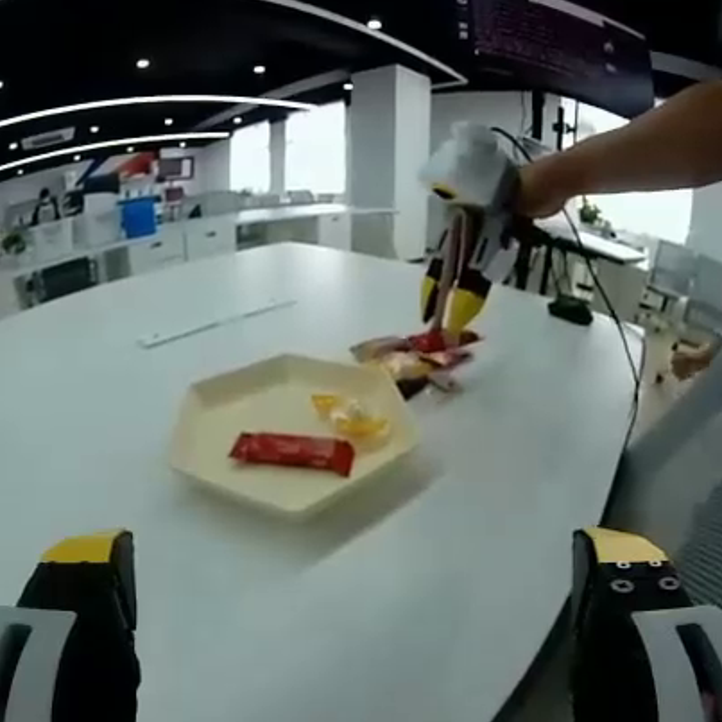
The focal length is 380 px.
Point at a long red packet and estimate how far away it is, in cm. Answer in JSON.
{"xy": [275, 448], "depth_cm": 28.9}
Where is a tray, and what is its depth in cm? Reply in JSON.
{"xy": [262, 395], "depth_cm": 38.4}
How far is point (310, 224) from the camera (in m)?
3.39
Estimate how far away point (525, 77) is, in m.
3.12
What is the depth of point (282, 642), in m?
0.17
